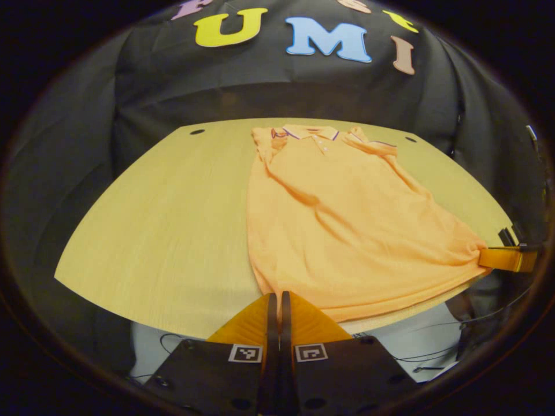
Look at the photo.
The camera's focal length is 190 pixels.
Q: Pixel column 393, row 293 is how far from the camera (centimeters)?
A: Pixel column 393, row 293 sits about 14.7 cm away.
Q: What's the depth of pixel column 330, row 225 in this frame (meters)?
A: Somewhere near 0.233 m.
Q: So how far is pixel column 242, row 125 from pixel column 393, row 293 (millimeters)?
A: Somewhere around 721 mm.
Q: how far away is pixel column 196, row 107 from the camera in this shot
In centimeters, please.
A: Its depth is about 70.1 cm.
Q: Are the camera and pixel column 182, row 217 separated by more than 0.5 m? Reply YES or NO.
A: NO
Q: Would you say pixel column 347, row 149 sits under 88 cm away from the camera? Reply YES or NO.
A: YES
